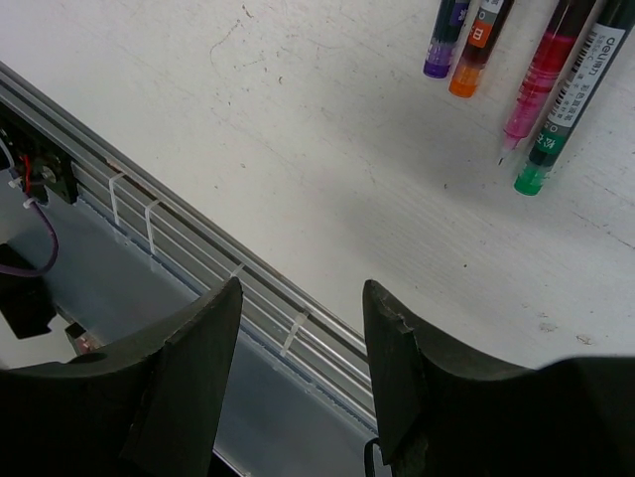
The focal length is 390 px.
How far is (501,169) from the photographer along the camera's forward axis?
15.8 centimetres

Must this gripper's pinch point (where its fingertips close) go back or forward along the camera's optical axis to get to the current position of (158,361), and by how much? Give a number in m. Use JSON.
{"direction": "back", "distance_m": 0.074}

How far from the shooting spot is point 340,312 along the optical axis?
0.892 ft

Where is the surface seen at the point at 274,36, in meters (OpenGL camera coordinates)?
(-0.020, 0.097, -0.181)

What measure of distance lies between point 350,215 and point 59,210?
42.0 cm

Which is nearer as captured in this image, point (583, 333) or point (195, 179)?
point (583, 333)

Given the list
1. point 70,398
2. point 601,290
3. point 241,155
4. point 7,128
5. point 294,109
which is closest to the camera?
point 70,398

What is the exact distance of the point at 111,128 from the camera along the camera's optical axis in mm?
304

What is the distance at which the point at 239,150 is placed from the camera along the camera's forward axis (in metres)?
0.237

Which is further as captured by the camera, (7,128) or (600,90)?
(7,128)

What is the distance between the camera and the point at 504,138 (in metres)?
0.150

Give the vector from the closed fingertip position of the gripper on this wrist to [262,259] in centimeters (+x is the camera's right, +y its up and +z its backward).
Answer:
(-3.5, 0.5, -14.1)

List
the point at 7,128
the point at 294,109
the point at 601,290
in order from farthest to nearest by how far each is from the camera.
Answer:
the point at 7,128 > the point at 294,109 > the point at 601,290

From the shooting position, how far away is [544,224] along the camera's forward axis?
0.160 metres

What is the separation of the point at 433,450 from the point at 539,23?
133 millimetres

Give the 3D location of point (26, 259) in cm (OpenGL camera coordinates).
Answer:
(-54.1, -2.9, -71.3)

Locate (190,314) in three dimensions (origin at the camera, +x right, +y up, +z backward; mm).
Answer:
(-34, -19, -105)

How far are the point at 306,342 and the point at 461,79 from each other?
24.4 centimetres

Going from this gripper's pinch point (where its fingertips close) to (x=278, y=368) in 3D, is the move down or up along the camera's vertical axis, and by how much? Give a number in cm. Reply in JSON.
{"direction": "down", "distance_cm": 10.4}

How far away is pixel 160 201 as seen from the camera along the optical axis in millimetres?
338

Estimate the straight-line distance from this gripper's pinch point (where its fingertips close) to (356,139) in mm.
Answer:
81

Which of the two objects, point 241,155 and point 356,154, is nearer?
point 356,154

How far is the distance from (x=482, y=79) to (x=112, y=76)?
0.242m

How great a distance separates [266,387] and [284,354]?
85mm

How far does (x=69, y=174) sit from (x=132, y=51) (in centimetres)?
21.4

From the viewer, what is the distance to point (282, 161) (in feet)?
0.728

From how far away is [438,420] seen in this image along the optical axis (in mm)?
61
